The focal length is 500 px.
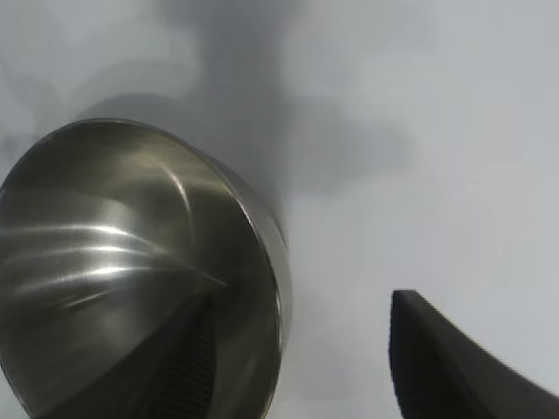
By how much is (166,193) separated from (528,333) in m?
0.24

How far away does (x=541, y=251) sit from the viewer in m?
0.29

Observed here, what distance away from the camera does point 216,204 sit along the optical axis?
0.35m

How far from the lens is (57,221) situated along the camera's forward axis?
324 millimetres

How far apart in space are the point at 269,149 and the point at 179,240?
0.09 m

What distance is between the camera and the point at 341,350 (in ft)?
1.08

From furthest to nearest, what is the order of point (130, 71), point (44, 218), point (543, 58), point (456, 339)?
point (130, 71), point (44, 218), point (543, 58), point (456, 339)

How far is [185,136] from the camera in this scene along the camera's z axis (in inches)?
14.20

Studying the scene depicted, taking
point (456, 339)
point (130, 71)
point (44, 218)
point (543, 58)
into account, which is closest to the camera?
point (456, 339)

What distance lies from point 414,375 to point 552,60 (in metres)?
0.25

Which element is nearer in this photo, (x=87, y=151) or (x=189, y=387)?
(x=189, y=387)

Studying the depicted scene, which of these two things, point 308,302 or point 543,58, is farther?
point 308,302

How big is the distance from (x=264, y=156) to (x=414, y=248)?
0.12 meters

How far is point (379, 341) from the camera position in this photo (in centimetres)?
31.9

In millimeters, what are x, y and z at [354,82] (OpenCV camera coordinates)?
(48, -81, 320)

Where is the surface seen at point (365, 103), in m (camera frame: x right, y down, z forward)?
(0.055, -0.067, 0.318)

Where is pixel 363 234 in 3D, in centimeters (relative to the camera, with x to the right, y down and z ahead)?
(5.4, 1.6, 32.1)

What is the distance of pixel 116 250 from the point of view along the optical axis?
0.36m

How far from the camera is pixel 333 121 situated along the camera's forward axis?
12.80 inches

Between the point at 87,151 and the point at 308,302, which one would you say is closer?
the point at 87,151

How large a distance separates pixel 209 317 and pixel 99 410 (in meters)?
0.04

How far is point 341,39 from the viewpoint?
0.32 m

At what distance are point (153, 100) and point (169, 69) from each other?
0.03 m
